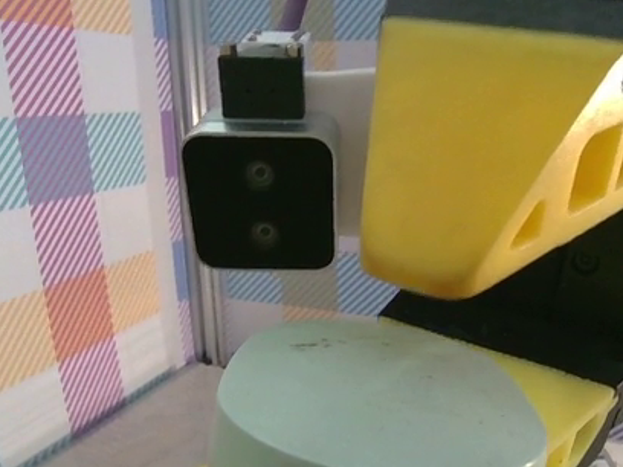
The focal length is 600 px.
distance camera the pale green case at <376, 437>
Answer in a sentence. The depth is 56 mm.
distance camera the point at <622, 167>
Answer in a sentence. The depth is 87 mm.
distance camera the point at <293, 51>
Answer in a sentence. The depth is 161 mm.
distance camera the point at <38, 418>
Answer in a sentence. The depth is 656 mm.
